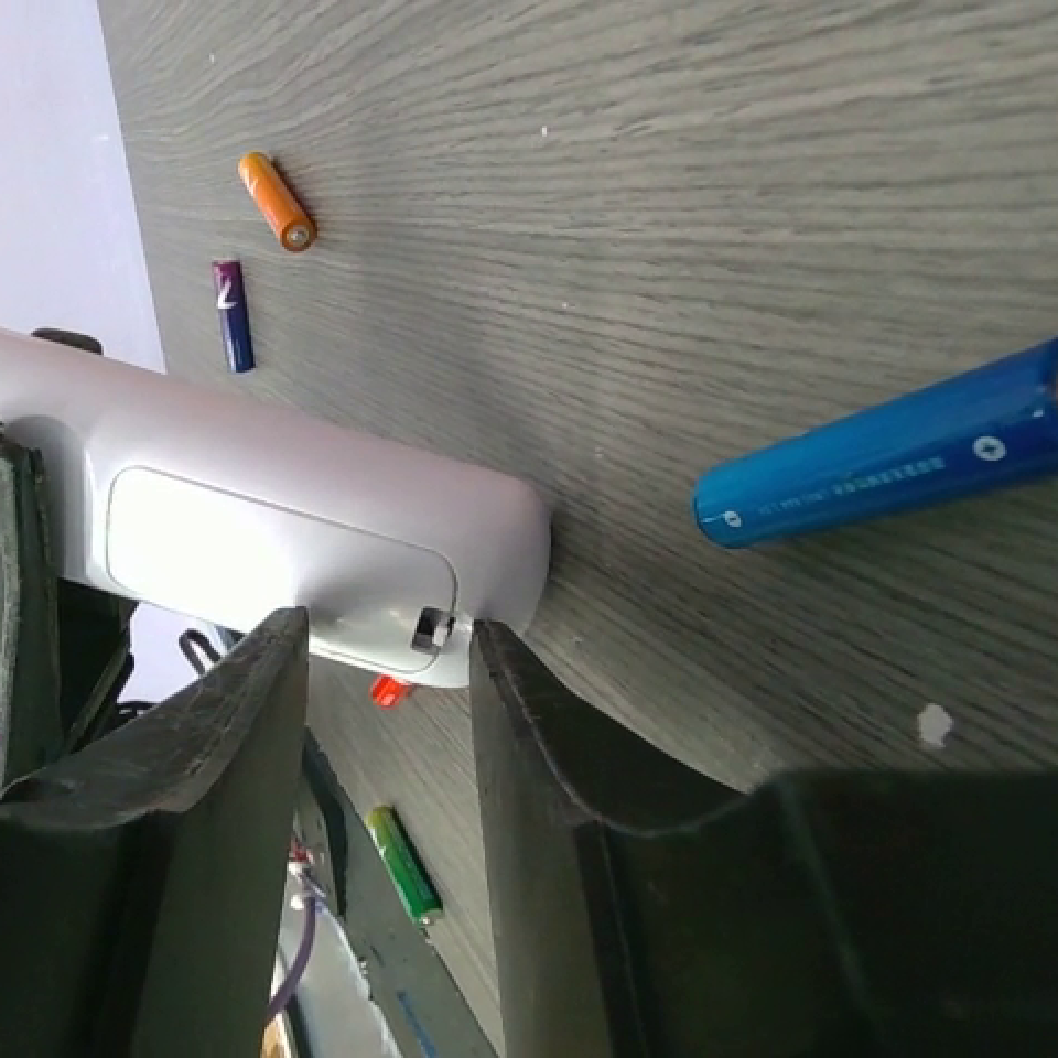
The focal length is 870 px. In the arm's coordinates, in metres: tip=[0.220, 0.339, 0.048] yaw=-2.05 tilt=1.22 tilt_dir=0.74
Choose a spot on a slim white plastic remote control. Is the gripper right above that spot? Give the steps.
Slim white plastic remote control: pixel (219, 508)
Going straight down, the gripper lands at: (386, 632)
Error right in the image ≈ -0.015 m
Error up in the image ≈ 0.022 m
Image right, in the arm's axes = (cos(yaw), sin(yaw)) = (cos(-2.05), sin(-2.05)) = (-0.461, -0.887)
Image up, in the arm's axes = (-sin(yaw), cos(yaw)) = (0.887, -0.461)
Move = error right · image right + error up · image up = -0.015 · (-0.461, -0.887) + 0.022 · (0.887, -0.461) = (0.026, 0.003) m
Goal = tip + move = (0.220, 0.339) + (0.026, 0.003) = (0.246, 0.342) m
Distance to move = √(0.026² + 0.003²) = 0.026 m
Lined up (within 0.02 m)? 0.026 ≥ 0.02, so no
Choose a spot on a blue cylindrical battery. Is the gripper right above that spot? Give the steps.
Blue cylindrical battery: pixel (1012, 419)
Going straight down, the gripper lands at: (386, 632)
Error right in the image ≈ 0.072 m
Error up in the image ≈ 0.067 m
Image right, in the arm's axes = (cos(yaw), sin(yaw)) = (cos(-2.05), sin(-2.05)) = (-0.461, -0.887)
Image up, in the arm's axes = (-sin(yaw), cos(yaw)) = (0.887, -0.461)
Move = error right · image right + error up · image up = 0.072 · (-0.461, -0.887) + 0.067 · (0.887, -0.461) = (0.026, -0.095) m
Goal = tip + move = (0.220, 0.339) + (0.026, -0.095) = (0.246, 0.244) m
Distance to move = √(0.026² + (-0.095)²) = 0.098 m
Lined up (within 0.02 m)? 0.098 ≥ 0.02, so no
